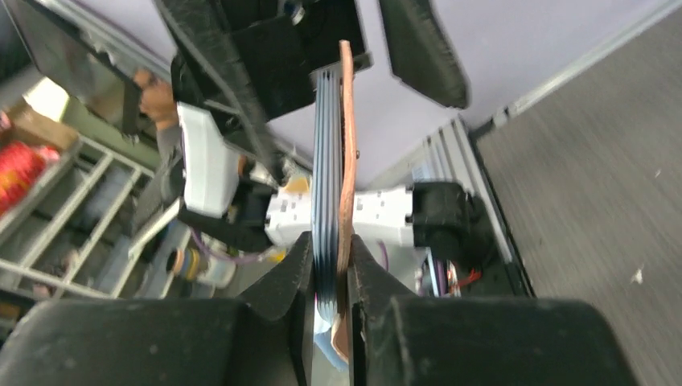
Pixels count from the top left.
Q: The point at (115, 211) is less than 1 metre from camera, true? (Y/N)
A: N
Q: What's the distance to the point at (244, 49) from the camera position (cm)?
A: 18.0 centimetres
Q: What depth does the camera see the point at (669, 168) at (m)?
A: 0.366 metres
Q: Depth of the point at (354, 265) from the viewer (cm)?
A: 10.3 centimetres
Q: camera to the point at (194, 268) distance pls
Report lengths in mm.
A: 3319 millimetres
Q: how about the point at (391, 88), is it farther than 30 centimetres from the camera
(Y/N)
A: Y
